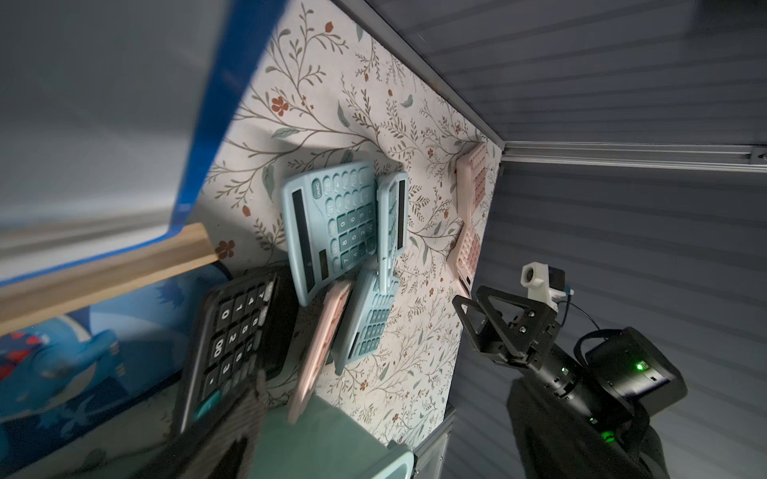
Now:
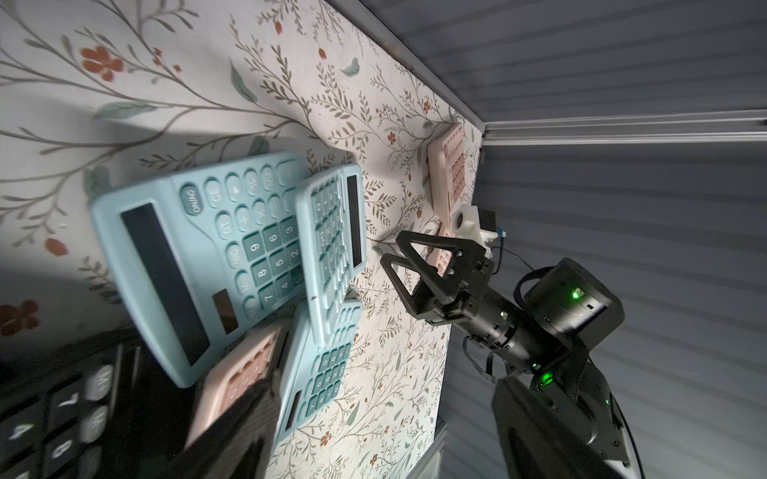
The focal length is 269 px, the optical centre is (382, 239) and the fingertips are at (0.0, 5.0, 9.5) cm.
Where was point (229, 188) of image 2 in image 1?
[334, 183]
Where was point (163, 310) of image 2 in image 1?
[301, 255]
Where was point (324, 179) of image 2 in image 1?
[392, 181]
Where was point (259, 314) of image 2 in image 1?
[339, 271]
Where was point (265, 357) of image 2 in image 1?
[343, 301]
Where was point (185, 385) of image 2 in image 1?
[304, 304]
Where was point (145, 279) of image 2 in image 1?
[297, 234]
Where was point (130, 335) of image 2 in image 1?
[280, 268]
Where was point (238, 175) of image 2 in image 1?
[339, 175]
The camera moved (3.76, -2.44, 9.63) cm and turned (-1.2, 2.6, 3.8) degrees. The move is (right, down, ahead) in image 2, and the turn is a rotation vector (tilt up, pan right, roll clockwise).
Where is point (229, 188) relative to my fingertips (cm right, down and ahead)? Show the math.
Same point in image 1: (334, 183)
Lens distortion: small
Without the rotation = (334, 183) rotated by (1.2, -2.6, -3.8) degrees = (317, 180)
Shift in x = 317 - 229 = 88 px
Pixels from centre = 317 - 382 = -65 px
Depth = (focal length * move right - pixels from centre * move ahead) / shift = (269 * 3.76 - (-65) * 9.63) / 88 = (1011.44 - (-625.95)) / 88 = 1637.39 / 88 = 18.6 cm
Right of the camera ~ -10.6 cm
Down from the camera ~ -3.3 cm
From the fingertips = (right, down, depth) - fingertips = (-10.6, -3.3, 18.6) - (0.0, 5.0, 9.5) = (-10.6, -8.3, 9.1) cm
If I closed now, would that point be between the fingertips? no
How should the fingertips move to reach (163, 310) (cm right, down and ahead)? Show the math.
Same point in image 1: (301, 255)
Lens distortion: small
Without the rotation = (301, 255) rotated by (1.2, -2.6, -3.8) degrees = (289, 255)
Shift in x = 289 - 163 = 126 px
Pixels from centre = 289 - 382 = -93 px
Depth = (focal length * move right - pixels from centre * move ahead) / shift = (269 * 3.76 - (-93) * 9.63) / 126 = (1011.44 - (-895.59)) / 126 = 1907.03 / 126 = 15.1 cm
Right of the camera ~ -12.3 cm
Down from the camera ~ 3.8 cm
From the fingertips = (right, down, depth) - fingertips = (-12.3, 3.8, 15.1) - (0.0, 5.0, 9.5) = (-12.3, -1.2, 5.6) cm
If I closed now, would that point be between the fingertips? no
